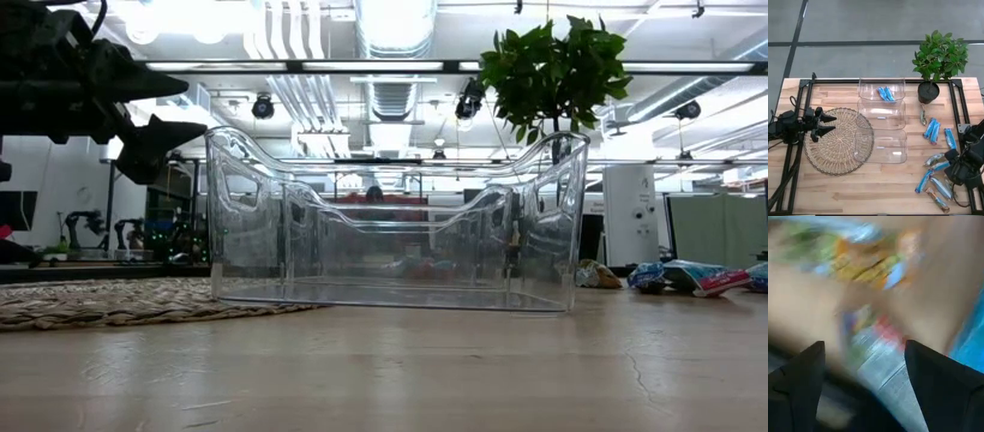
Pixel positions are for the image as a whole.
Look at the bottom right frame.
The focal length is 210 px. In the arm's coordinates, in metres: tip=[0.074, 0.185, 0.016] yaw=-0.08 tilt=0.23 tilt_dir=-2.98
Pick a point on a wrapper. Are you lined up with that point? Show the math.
Wrapper: at (874, 346)
Going straight down, the gripper lands at: (876, 332)
Error right in the picture: about -0.001 m
Error up in the picture: about -0.009 m
Picture right, in the arm's axes = (cos(yaw), sin(yaw)) = (cos(-0.08), sin(-0.08)) = (0.997, -0.080)
Picture up, in the arm's axes = (-sin(yaw), cos(yaw)) = (0.080, 0.997)
Move = error right * picture right + error up * picture up = -0.001 * (0.997, -0.080) + (-0.009) * (0.080, 0.997) = (-0.002, -0.009) m
Target = tip + move = (0.074, 0.185) + (-0.002, -0.009) = (0.072, 0.176) m
Length of the move = sqrt((-0.002)^2 + (-0.009)^2) = 0.009 m
Lined up (within 0.02 m)? 0.009 < 0.02, so yes
